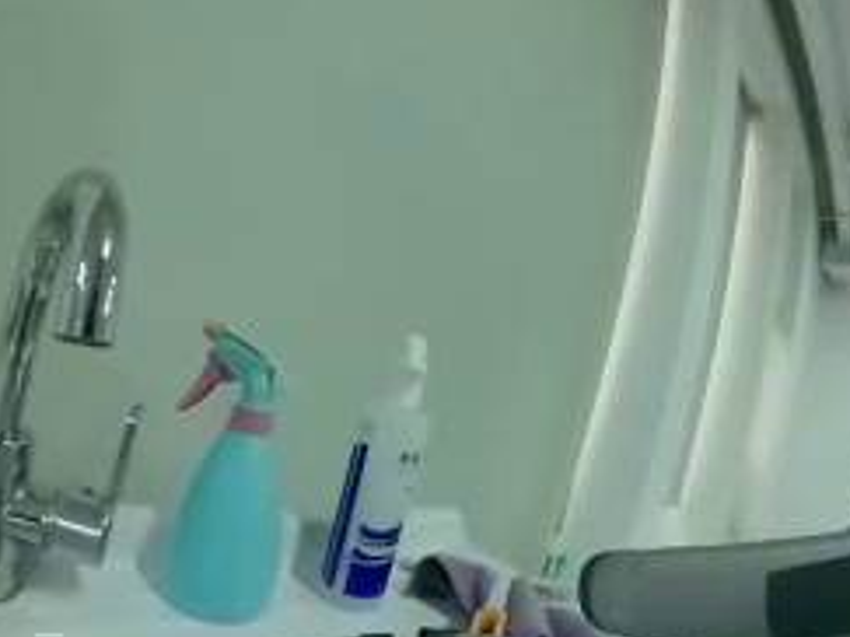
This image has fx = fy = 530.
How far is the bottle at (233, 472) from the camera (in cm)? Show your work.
Actual span ≈ 19.6 cm
Edge pixels: (210, 622), (253, 349)
Apparent span = √((253 - 210)² + (622 - 349)²) = 276 px
Distance from the camera = focal length × actual span / apparent span = 530 × 19.6 / 276 = 37.6 cm
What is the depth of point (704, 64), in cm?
126.6
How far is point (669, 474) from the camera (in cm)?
134.2
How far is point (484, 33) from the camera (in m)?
0.828
